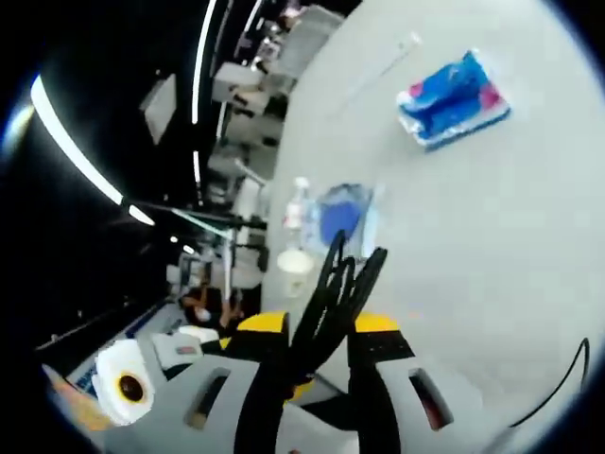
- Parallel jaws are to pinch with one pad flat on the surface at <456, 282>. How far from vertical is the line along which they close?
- 0 deg
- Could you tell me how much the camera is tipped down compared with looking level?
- 23 deg
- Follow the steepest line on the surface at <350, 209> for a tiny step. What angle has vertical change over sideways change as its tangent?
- 3 deg
